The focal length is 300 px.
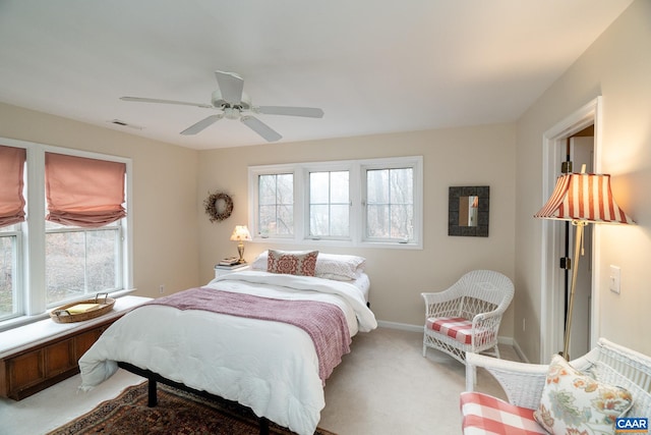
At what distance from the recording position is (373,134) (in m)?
3.79

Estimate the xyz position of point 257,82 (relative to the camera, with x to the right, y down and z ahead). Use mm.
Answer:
(-506, -1013, 2211)

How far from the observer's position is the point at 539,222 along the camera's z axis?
2475 millimetres

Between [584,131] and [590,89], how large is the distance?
67 cm

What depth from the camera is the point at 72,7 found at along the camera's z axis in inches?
56.1

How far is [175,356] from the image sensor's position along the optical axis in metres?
1.94

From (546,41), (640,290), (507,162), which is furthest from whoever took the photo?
(507,162)

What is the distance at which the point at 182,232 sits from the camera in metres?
4.50

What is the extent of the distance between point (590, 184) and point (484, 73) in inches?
43.0

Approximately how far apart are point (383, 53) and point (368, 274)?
2.66 metres

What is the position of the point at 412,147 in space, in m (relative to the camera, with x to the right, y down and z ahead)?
(1.07, -0.86, 3.63)

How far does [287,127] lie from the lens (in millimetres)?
3482

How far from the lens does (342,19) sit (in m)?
1.51

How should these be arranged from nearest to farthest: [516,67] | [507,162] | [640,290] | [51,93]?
[640,290] → [516,67] → [51,93] → [507,162]

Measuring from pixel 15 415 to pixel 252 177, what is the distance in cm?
327

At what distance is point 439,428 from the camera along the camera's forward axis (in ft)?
6.60

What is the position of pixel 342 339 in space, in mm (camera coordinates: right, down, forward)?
(134, 977, 2363)

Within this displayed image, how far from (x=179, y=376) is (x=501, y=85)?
10.2 ft

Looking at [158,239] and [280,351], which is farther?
[158,239]

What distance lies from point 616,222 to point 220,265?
3.94 metres

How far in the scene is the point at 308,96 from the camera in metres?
2.49

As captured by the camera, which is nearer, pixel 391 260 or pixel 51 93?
pixel 51 93

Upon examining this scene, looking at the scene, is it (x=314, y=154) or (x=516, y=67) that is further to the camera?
(x=314, y=154)
